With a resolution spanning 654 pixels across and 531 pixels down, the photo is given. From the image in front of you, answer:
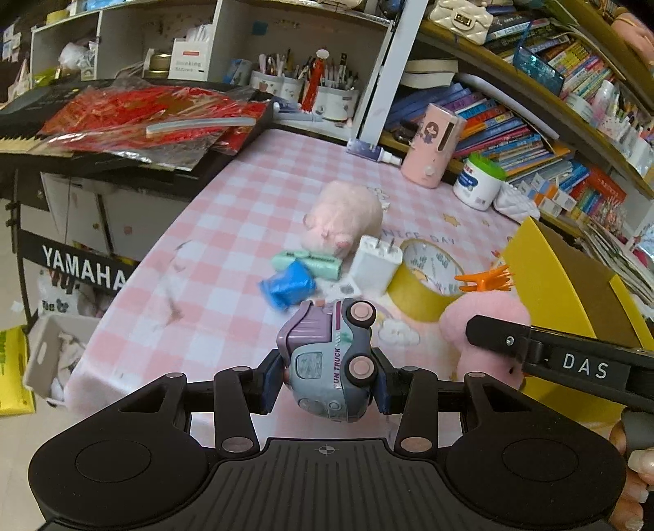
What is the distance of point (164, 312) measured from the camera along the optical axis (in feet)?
0.774

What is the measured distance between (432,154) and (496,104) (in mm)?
285

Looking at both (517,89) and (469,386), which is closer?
(469,386)

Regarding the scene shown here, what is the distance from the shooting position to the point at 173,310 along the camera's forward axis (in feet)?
0.787

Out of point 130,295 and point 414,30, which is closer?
point 130,295

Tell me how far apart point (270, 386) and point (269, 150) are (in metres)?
0.499

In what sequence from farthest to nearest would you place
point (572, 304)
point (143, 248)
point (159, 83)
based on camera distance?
point (143, 248) > point (159, 83) > point (572, 304)

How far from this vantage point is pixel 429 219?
0.482 metres

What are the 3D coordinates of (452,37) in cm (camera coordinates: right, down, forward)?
(25.0, -49.5, 42.9)

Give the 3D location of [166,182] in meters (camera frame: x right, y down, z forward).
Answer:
(-0.238, -0.147, 0.388)

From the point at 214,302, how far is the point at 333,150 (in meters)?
0.450

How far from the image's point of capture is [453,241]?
45.5cm

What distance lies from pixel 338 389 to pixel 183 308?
183 mm

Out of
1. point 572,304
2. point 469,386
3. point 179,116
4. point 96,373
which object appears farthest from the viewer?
point 179,116

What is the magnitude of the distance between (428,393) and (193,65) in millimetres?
843

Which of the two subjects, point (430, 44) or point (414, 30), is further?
point (430, 44)

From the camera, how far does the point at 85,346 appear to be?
2.613 ft

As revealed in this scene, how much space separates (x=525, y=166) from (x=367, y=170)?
0.474 meters

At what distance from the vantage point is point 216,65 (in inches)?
22.77

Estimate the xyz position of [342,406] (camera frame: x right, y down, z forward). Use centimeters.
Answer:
(0.6, 5.1, 11.8)

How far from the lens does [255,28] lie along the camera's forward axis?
0.652 meters

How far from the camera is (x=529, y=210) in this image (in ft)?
1.926

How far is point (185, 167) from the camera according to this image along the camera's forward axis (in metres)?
0.315
